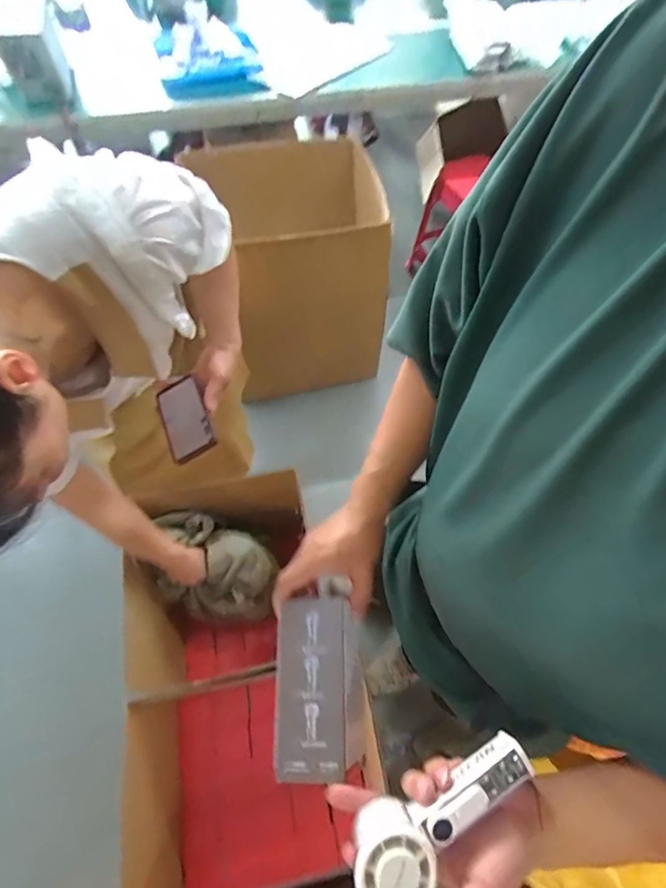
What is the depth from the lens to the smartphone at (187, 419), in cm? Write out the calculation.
Edges: (173, 379), (197, 457)
Actual size across the view ≈ 13.0 cm
Apparent size = √((197 - 173)² + (457 - 379)²) = 82 px
Focal length ≈ 450 px
Depth = focal length · actual size / apparent size = 450 · 13.0 / 82 = 71.3 cm
